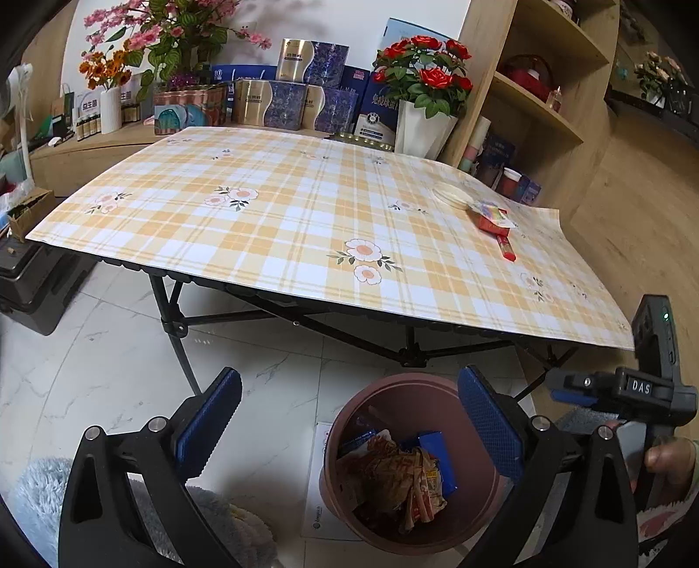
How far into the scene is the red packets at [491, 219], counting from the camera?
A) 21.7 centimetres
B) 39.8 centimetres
B
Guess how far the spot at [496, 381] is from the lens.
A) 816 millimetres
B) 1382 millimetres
A
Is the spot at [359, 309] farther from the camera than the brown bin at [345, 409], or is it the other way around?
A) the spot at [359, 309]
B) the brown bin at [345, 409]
B
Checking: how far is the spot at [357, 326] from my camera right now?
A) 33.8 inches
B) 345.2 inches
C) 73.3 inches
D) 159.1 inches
A
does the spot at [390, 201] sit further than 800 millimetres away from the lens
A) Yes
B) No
B
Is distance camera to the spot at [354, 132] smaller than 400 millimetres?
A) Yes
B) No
B
